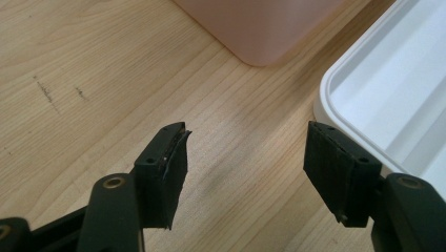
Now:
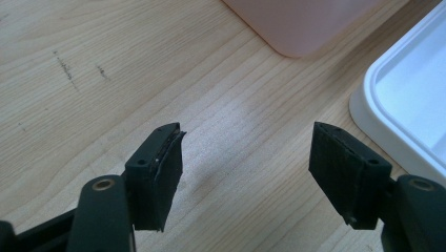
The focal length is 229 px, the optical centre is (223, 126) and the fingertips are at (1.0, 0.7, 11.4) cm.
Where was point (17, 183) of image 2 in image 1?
[6, 204]
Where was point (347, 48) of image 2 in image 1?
[311, 53]
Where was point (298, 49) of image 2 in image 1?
[263, 57]
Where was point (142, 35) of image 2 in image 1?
[116, 54]
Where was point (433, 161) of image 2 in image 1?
[387, 162]
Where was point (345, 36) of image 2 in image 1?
[308, 41]
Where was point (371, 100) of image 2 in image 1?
[327, 105]
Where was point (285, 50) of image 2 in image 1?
[251, 60]
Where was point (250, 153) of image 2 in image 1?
[223, 159]
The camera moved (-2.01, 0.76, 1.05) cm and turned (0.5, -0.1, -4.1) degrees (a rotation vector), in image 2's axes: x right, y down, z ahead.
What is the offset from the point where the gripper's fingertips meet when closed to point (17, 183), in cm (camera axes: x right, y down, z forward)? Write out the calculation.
Match in image 1: (6, 204)
Lens distortion: small
Corrected for the turn = (6, 204) rotated by (-0.5, 0.1, 4.1) degrees = (1, 190)
Disparity in x = 1 - 17 = -16 px
Pixels from centre = 1 - 223 = -222 px
Depth = (focal length · move right - pixels from centre · move ahead) / disparity = (229 · (-2.01) - (-222) · 1.05) / (-16) = (-460.29 - (-233.1)) / (-16) = -227.19 / (-16) = 14.2 cm
Right of the camera = (x - centre x) · depth / focal length = (17 - 223) · 14.2 / 229 = -12.8 cm
Down from the camera = (y - centre y) · depth / focal length = (183 - 126) · 14.2 / 229 = 3.5 cm
Offset = (right, down, depth) - fingertips = (-12.8, 3.5, 14.2) - (1.0, 0.7, 11.4) = (-13.8, 2.8, 2.8) cm
If I closed now, would that point be between the fingertips? no
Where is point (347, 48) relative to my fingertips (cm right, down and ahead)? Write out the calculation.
Match in image 1: (311, 53)
Lens distortion: small
Corrected for the turn = (311, 53) rotated by (-0.5, 0.1, 4.1) degrees = (316, 62)
Disparity in x = 316 - 347 = -31 px
Pixels from centre = 316 - 223 = 93 px
Depth = (focal length · move right - pixels from centre · move ahead) / disparity = (229 · (-2.01) - 93 · 1.05) / (-31) = (-460.29 - 97.65) / (-31) = -557.94 / (-31) = 18.0 cm
Right of the camera ≈ 9.9 cm
Down from the camera ≈ -6.2 cm
Offset = (right, down, depth) - fingertips = (9.9, -6.2, 18.0) - (1.0, 0.7, 11.4) = (8.9, -6.9, 6.6) cm
If I closed now, would that point be between the fingertips? no
